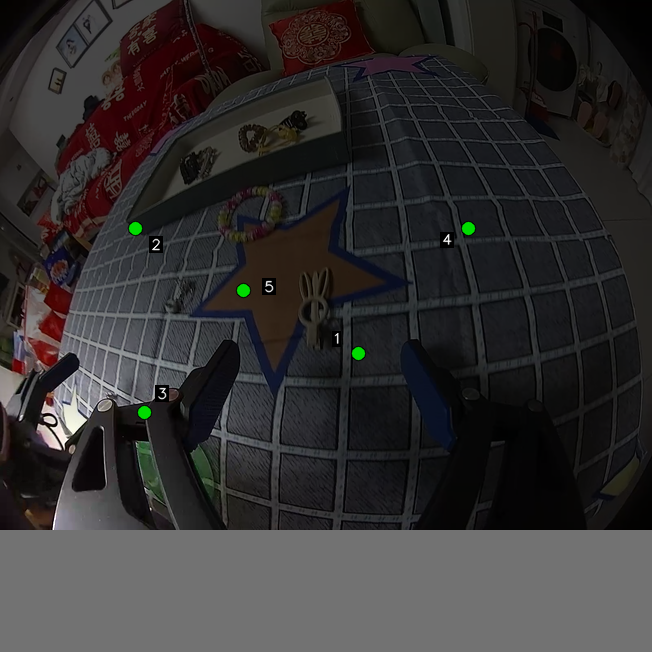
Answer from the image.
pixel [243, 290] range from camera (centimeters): 18.4
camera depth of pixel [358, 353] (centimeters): 13.8
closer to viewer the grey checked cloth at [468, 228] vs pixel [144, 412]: pixel [144, 412]
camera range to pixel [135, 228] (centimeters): 26.9
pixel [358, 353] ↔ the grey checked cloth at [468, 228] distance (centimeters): 11.5
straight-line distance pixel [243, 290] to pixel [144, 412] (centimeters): 12.8
